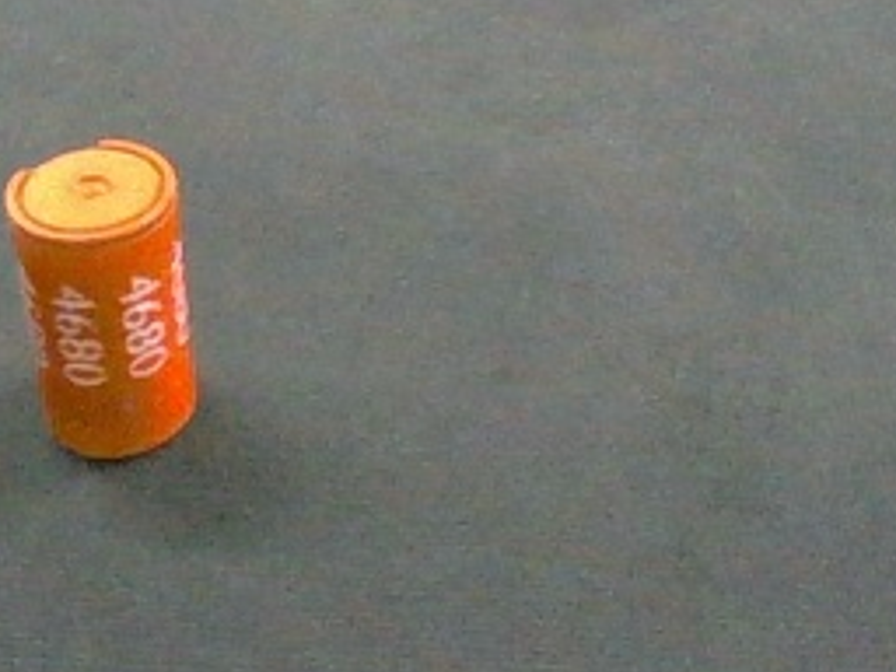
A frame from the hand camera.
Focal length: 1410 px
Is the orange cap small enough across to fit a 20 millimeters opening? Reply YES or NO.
NO
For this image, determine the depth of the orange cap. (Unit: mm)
368 millimeters
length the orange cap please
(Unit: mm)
89 millimeters
